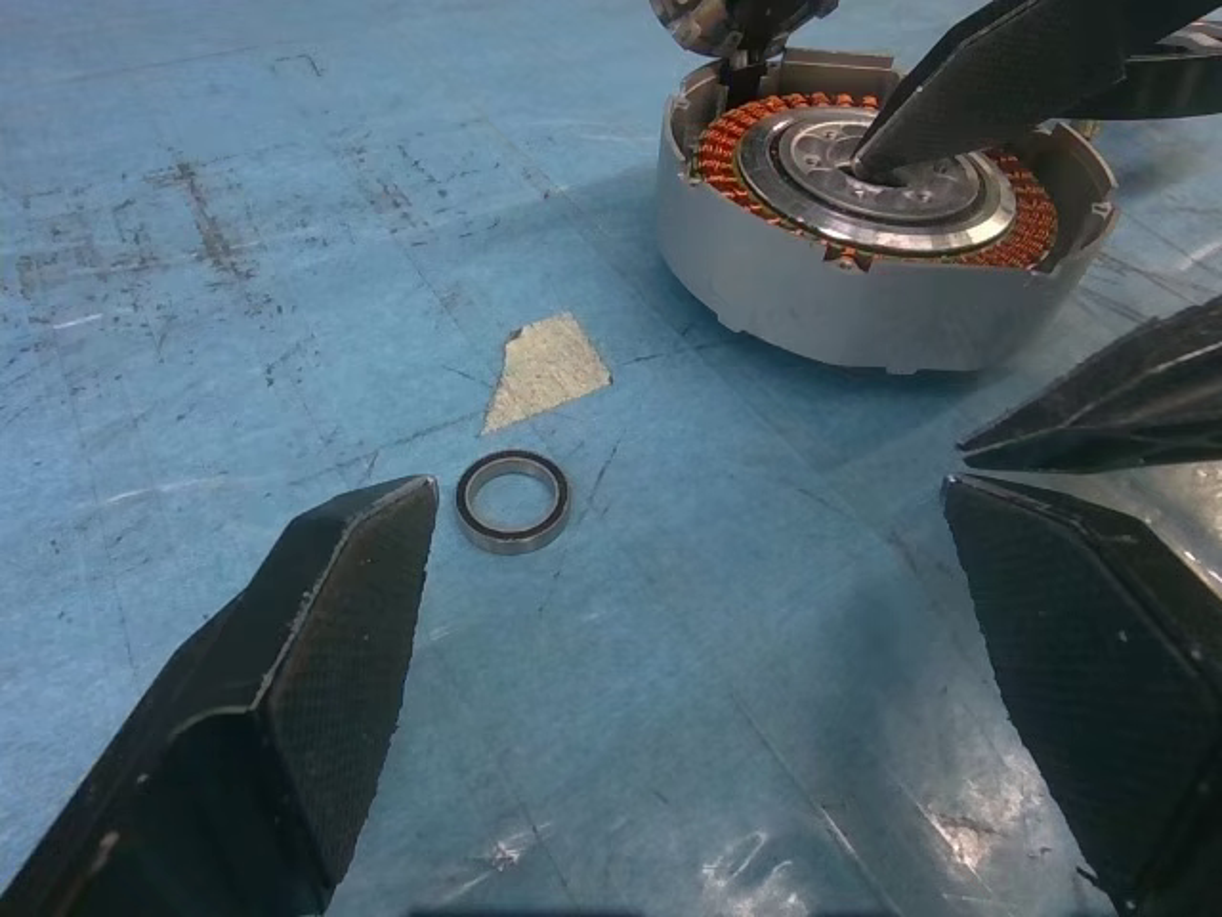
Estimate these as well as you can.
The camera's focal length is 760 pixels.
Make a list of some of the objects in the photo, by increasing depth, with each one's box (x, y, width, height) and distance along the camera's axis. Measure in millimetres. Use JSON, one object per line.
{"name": "metal ring bearing", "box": [456, 451, 115, 105], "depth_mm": 124}
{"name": "grey motor stator housing", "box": [657, 48, 460, 325], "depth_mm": 139}

